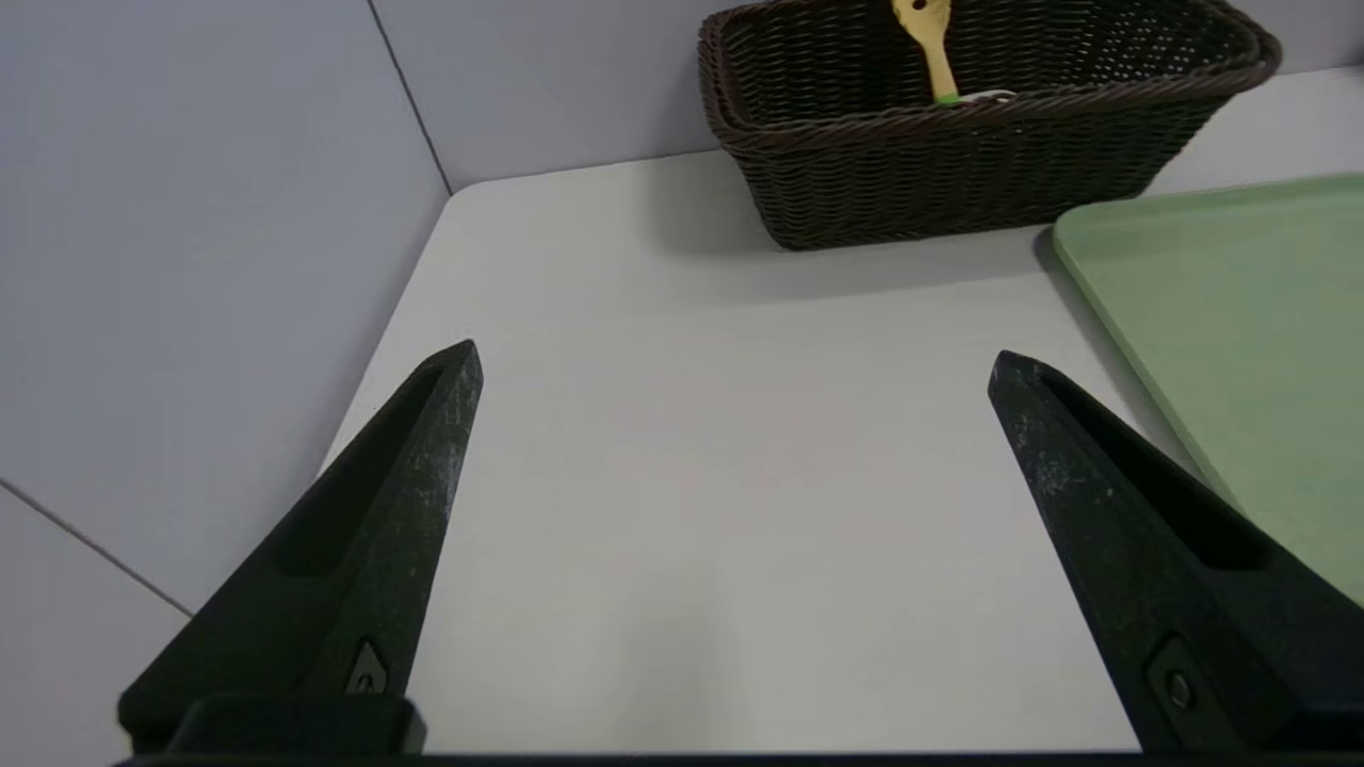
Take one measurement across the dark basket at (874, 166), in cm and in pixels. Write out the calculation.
True size ≈ 26.7 cm
Edges: (709, 124), (1203, 124)
Apparent size = 1203 - 709 = 494 px
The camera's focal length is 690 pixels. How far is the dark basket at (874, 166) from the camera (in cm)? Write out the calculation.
Distance = focal length · true size / apparent size = 690 · 26.7 / 494 = 37.3 cm
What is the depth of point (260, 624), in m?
0.067
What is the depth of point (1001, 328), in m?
0.372
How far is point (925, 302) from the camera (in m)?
0.397
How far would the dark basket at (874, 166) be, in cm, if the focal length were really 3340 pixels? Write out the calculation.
Distance = focal length · true size / apparent size = 3340 · 26.7 / 494 = 180.5 cm
